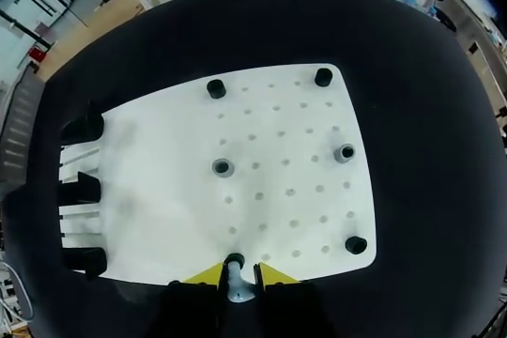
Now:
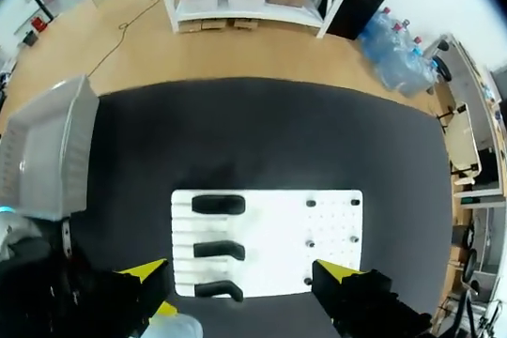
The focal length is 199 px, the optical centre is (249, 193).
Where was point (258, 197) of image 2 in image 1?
[133, 106]
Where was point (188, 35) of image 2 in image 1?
hidden
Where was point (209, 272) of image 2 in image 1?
[85, 234]
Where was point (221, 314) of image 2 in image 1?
[115, 306]
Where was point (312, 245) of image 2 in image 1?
[225, 169]
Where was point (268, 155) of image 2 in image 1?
[162, 56]
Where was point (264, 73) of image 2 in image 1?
hidden
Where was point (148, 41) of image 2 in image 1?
hidden
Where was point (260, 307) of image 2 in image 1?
[161, 306]
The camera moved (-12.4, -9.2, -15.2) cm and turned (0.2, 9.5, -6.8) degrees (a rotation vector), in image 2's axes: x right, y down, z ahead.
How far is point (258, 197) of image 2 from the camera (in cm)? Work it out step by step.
Match in image 1: (133, 106)
Lens distortion: too large to triangulate
Estimated depth ≈ 27.6 cm
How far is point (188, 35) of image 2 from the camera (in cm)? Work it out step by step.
Match in image 1: hidden, so can't triangulate
Estimated depth ≈ 107.2 cm
